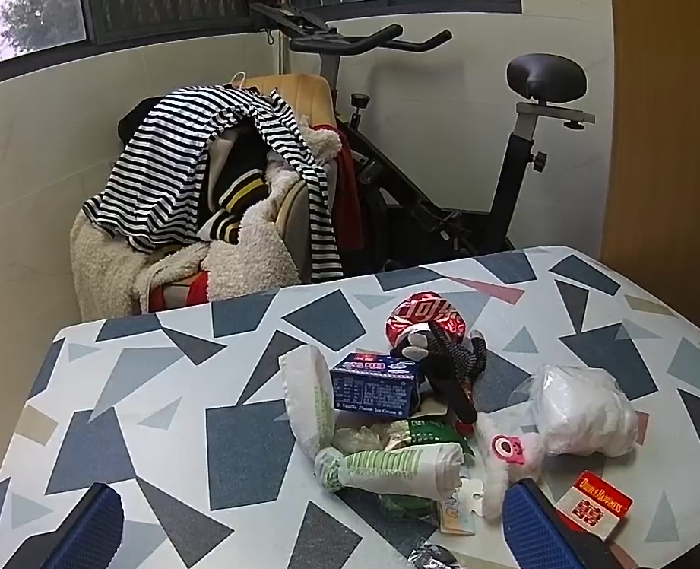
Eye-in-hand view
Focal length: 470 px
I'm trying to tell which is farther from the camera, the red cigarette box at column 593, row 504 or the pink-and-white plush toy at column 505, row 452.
pink-and-white plush toy
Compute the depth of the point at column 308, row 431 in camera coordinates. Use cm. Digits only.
38.9
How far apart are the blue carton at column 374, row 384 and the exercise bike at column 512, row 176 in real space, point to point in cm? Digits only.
89.0
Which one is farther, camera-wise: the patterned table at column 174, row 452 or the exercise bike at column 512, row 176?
exercise bike
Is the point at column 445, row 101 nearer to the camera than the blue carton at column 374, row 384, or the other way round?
blue carton at column 374, row 384
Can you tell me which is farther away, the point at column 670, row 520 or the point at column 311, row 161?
point at column 311, row 161
